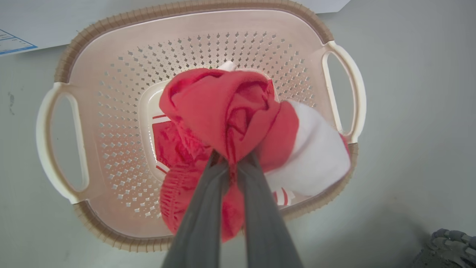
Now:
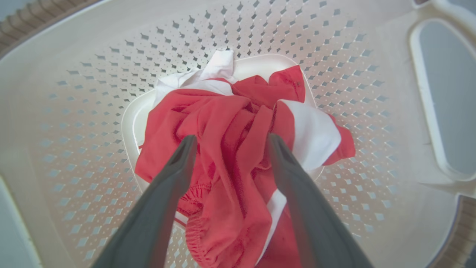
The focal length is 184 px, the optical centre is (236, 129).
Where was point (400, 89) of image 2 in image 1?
[322, 91]
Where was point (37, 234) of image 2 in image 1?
[85, 148]
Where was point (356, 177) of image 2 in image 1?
hidden
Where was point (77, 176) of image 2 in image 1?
[110, 123]
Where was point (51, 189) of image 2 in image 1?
[97, 124]
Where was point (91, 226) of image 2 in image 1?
[114, 160]
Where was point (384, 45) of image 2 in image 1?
[313, 66]
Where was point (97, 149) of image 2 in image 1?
[123, 111]
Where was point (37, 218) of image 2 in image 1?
[87, 138]
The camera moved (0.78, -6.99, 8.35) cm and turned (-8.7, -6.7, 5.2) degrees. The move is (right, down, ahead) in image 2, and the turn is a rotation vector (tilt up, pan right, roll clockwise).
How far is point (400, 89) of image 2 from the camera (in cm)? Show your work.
Match in image 1: (322, 91)
Lens distortion: too large to triangulate
Depth by eye ~ 14.5 cm
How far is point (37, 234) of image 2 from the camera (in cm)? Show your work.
Match in image 1: (85, 148)
Lens distortion: too large to triangulate
Depth by eye ~ 11.8 cm
